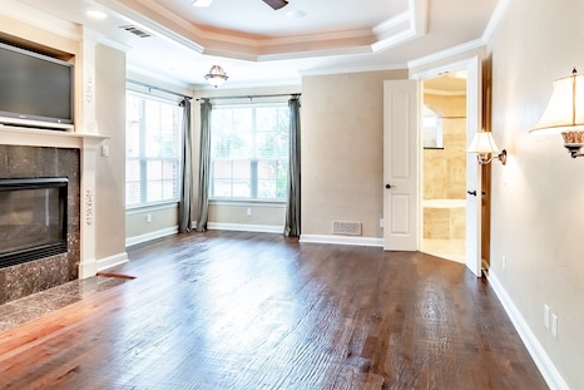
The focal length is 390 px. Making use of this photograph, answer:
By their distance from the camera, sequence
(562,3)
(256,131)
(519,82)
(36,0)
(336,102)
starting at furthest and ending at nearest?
(256,131)
(336,102)
(36,0)
(519,82)
(562,3)

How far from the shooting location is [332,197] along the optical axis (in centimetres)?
632

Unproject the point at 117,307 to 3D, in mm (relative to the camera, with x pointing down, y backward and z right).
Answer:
(989, -3550, -1538)

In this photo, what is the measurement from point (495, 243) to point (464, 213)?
9.39ft

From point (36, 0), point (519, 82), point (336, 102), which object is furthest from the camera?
point (336, 102)

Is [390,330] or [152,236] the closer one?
[390,330]

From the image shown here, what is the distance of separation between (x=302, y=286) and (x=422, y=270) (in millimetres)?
1572

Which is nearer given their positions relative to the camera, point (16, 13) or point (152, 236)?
point (16, 13)

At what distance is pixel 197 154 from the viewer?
300 inches

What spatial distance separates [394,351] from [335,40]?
4.00 meters

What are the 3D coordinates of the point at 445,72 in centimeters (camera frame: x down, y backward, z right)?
(-162, -506, 202)

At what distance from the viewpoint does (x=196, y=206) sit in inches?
303

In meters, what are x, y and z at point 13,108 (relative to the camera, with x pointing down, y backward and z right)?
(-0.80, -3.64, -2.55)

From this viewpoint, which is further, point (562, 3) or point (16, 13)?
point (16, 13)

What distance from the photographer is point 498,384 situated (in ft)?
7.43

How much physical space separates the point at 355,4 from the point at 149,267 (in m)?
3.88

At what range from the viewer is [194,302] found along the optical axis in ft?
12.0

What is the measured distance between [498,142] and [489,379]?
7.69ft

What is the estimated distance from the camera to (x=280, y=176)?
7.38 meters

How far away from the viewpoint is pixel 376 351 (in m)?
2.68

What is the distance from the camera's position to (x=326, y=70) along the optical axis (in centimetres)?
611

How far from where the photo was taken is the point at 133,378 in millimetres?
2392

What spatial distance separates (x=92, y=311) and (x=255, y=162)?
446cm
